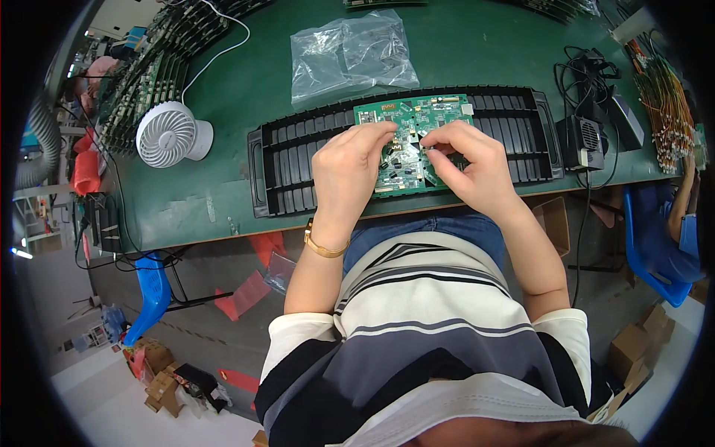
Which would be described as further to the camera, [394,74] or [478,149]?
[394,74]

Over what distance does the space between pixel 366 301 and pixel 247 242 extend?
1.122 m

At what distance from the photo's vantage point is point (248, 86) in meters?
0.314

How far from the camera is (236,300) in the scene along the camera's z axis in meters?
1.261

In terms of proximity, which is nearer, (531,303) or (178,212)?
(531,303)

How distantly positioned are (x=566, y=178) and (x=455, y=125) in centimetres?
24.4

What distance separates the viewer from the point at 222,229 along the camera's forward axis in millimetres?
351

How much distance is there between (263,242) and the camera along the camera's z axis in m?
1.133

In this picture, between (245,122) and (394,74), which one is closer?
(394,74)

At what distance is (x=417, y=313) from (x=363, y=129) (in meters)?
0.203

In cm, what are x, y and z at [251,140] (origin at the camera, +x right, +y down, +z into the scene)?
(-17.6, -12.4, 30.6)

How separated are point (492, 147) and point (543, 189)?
0.163m

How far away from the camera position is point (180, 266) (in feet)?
4.253

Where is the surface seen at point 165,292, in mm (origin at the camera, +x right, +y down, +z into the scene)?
(-1021, 359, 789)

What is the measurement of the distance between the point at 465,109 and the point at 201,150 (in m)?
0.427

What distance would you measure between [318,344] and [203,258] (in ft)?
4.844

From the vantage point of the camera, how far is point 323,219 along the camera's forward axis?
232 mm

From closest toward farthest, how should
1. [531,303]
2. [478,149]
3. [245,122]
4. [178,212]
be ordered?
[478,149], [531,303], [245,122], [178,212]

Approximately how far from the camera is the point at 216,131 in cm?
33.5

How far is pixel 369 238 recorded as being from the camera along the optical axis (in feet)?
1.473

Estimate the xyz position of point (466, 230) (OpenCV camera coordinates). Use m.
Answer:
(0.194, 0.018, 0.415)

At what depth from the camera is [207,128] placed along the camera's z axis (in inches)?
12.50

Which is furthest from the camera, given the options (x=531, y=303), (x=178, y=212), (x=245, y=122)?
(x=178, y=212)
